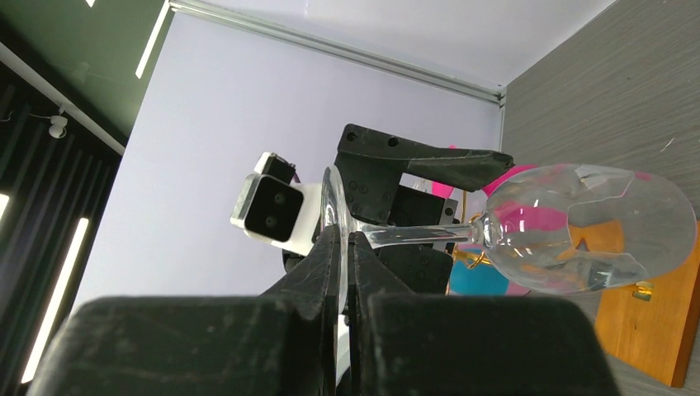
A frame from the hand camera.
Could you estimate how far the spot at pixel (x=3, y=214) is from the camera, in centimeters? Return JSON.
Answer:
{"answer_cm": 184.8}
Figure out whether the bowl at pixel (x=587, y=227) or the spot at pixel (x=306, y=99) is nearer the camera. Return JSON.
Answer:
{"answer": "bowl at pixel (x=587, y=227)"}
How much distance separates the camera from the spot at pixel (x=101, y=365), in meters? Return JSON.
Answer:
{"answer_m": 0.030}
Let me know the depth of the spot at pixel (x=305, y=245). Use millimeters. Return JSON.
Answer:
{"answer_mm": 266}
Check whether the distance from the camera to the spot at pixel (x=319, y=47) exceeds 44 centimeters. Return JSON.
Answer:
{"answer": true}
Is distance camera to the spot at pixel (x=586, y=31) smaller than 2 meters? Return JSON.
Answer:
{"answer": true}
